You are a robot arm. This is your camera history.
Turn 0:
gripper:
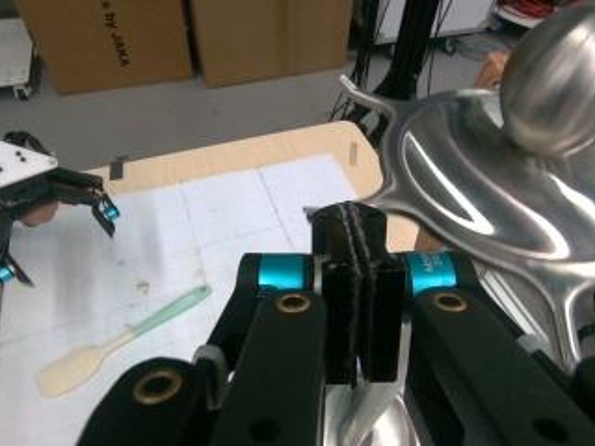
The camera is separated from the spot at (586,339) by 1157 millimeters.
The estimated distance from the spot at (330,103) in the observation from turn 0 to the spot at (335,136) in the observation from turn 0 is 1209 millimeters.
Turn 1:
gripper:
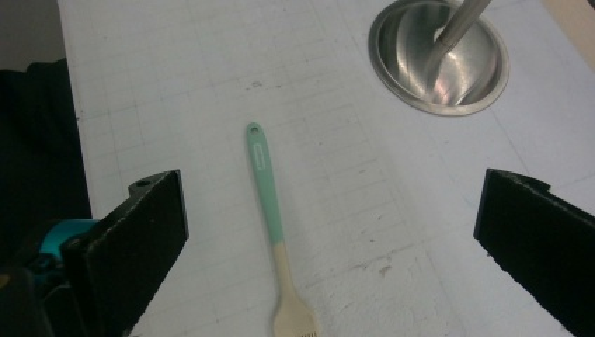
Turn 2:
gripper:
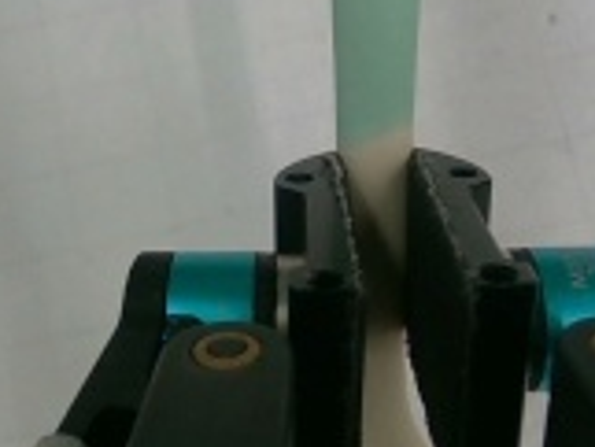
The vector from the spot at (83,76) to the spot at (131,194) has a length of 33 millimeters.
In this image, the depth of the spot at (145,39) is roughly 199 millimeters.
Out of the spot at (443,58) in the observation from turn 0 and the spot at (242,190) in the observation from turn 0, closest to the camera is the spot at (242,190) in the observation from turn 0.
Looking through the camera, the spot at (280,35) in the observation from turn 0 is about 1860 millimeters away.
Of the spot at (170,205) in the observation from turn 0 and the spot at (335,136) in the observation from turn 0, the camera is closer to the spot at (170,205) in the observation from turn 0.
